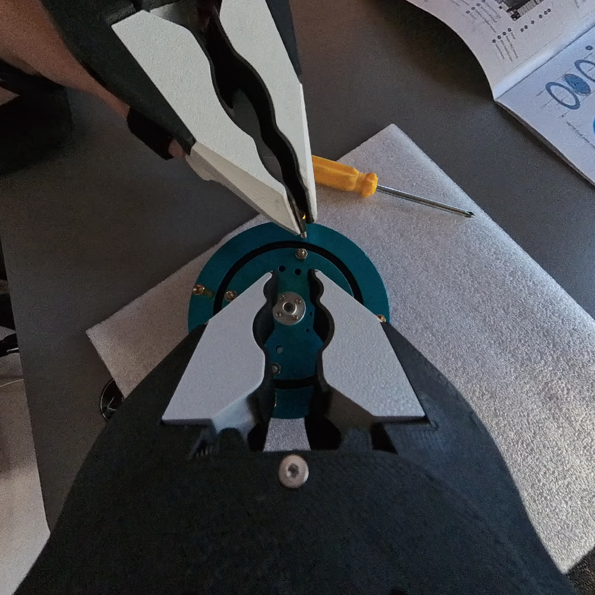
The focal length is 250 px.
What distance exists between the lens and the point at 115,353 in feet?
0.56

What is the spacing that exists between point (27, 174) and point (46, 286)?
10.0 centimetres

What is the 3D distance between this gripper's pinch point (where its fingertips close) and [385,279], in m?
0.07

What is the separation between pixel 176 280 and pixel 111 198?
90 millimetres

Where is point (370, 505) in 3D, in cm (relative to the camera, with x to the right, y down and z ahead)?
(1.3, 3.8, 4.5)

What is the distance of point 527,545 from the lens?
0.04m

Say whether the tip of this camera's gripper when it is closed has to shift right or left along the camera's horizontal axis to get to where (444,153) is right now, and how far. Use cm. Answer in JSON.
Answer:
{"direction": "right", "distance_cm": 11.9}

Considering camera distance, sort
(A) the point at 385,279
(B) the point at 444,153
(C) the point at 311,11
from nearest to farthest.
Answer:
(A) the point at 385,279
(B) the point at 444,153
(C) the point at 311,11

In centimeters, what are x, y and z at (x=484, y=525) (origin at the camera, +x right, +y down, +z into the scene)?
(3.2, 3.9, 4.3)

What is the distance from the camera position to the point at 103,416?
0.543 ft

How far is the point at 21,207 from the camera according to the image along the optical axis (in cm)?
19.9

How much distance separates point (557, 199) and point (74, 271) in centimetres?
36.8

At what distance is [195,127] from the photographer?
0.338ft

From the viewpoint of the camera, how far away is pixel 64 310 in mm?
181

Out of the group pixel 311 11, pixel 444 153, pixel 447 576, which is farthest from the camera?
pixel 311 11

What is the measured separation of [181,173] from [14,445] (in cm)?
25.2

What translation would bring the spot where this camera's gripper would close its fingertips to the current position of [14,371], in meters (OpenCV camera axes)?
(-0.243, 0.077, 0.063)

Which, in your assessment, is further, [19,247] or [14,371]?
[14,371]

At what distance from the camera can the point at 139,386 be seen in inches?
2.83

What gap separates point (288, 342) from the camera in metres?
0.15

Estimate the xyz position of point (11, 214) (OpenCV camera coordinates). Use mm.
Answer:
(-226, -66, 197)

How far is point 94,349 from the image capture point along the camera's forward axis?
17.5cm

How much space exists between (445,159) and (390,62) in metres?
0.10

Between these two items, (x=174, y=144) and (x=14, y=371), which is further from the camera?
(x=14, y=371)

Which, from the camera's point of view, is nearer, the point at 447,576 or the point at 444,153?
the point at 447,576

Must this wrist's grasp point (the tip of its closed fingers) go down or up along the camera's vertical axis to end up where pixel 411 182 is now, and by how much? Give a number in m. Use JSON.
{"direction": "up", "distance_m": 0.076}

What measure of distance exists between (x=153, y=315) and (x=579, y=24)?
0.42 m
